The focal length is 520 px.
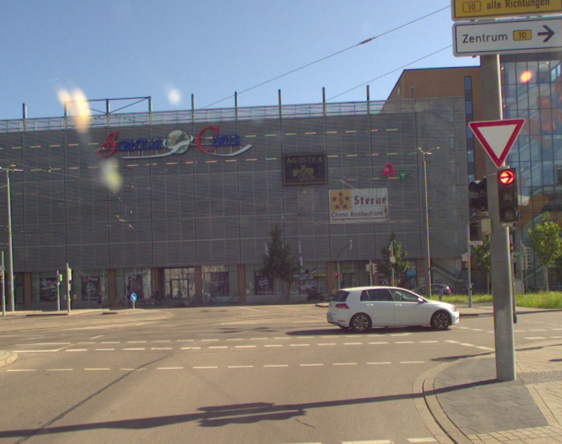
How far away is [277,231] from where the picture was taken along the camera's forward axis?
5466cm

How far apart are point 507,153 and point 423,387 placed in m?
3.76

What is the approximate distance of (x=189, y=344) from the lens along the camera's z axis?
13.3 m

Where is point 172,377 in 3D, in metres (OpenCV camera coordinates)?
(-1.85, 2.61, 8.53)

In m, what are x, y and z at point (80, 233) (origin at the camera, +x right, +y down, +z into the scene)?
(-24.70, 1.35, 62.87)

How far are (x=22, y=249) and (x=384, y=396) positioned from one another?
6502 centimetres

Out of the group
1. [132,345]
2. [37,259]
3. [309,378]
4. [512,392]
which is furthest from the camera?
[37,259]

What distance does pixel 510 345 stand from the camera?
12.6 meters

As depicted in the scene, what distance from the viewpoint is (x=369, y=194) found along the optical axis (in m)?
63.5

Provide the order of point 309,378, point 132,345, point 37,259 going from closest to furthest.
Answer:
point 309,378 → point 132,345 → point 37,259

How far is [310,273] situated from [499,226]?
2586 cm

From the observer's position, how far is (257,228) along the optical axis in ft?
207

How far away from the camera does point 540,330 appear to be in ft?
51.9

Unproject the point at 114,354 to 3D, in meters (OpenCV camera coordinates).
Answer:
(-3.84, 3.00, 11.51)

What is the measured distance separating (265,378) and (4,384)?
423 cm

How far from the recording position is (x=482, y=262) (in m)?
55.6

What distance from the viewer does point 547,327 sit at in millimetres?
16695

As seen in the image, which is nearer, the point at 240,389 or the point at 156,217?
the point at 240,389

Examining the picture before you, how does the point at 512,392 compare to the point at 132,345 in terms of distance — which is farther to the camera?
the point at 132,345

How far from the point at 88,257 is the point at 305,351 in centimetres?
5635

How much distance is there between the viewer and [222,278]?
2477 inches

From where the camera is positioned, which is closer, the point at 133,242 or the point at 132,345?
the point at 132,345

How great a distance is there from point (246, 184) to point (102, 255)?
19519mm
